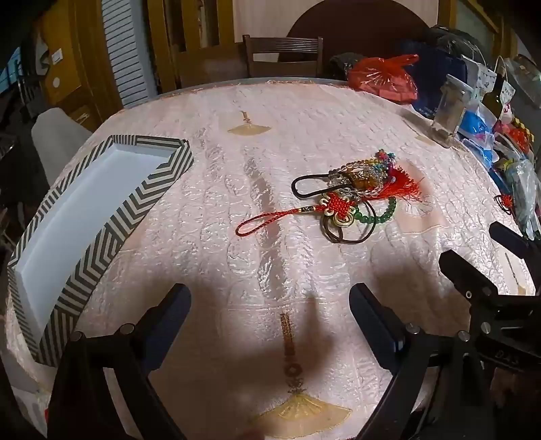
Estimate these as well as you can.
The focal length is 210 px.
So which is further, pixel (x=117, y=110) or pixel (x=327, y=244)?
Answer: Pixel (x=117, y=110).
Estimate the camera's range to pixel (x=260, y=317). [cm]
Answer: 15.0 centimetres.
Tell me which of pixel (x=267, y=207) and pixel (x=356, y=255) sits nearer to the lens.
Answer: Pixel (x=356, y=255).
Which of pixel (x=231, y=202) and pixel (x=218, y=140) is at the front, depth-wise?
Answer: Pixel (x=231, y=202).
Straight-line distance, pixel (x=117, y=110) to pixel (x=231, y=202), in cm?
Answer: 123.6 centimetres.
